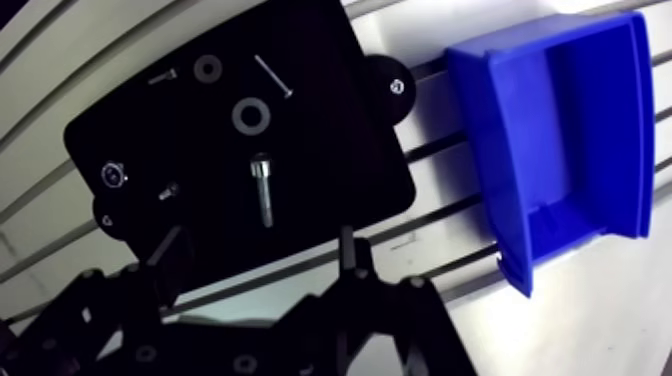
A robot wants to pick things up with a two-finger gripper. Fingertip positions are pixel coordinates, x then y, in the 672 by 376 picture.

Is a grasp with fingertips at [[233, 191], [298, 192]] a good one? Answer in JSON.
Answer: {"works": true}

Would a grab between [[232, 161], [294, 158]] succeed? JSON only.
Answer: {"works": true}

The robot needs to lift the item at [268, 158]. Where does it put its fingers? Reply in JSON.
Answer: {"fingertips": [[243, 192], [289, 189]]}

